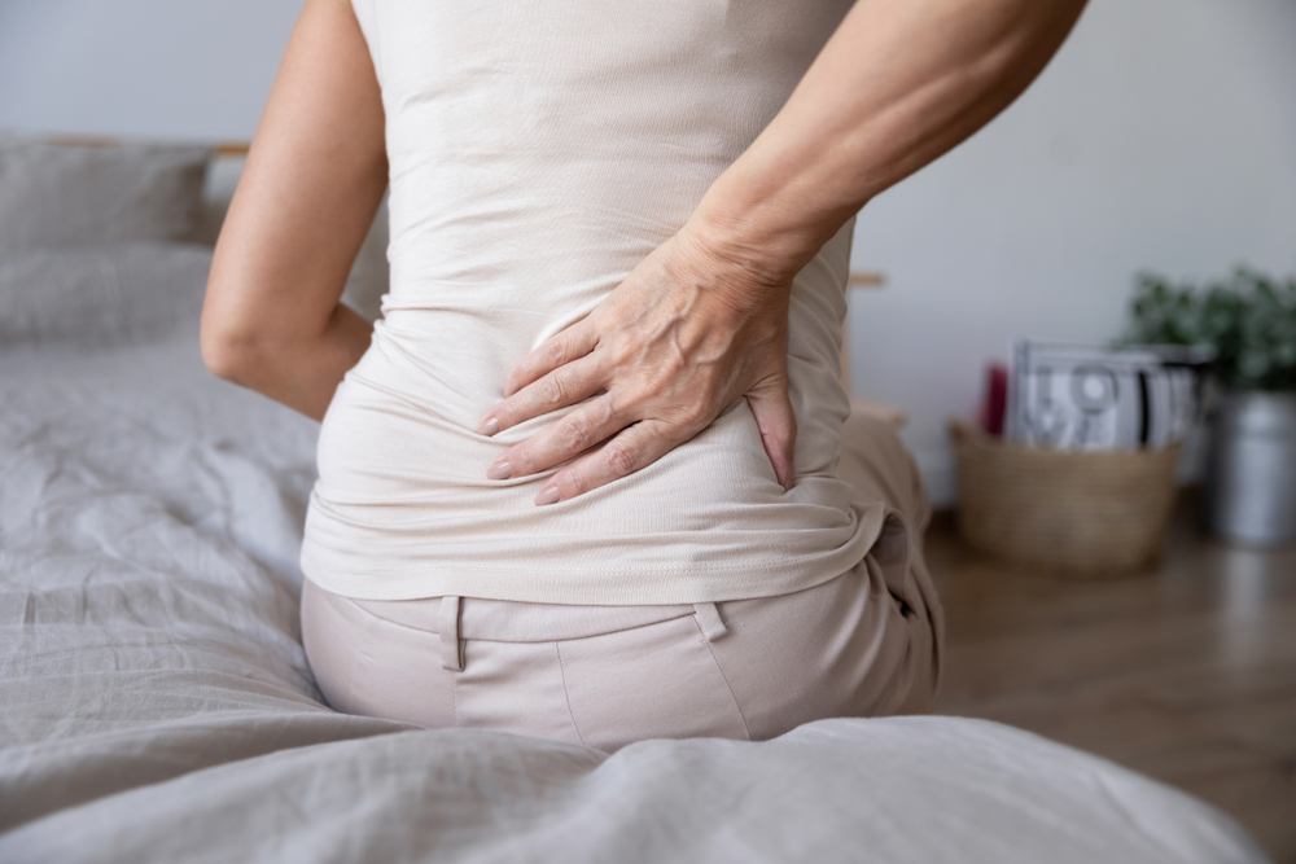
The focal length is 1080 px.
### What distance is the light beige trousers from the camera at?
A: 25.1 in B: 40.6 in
A: 25.1 in

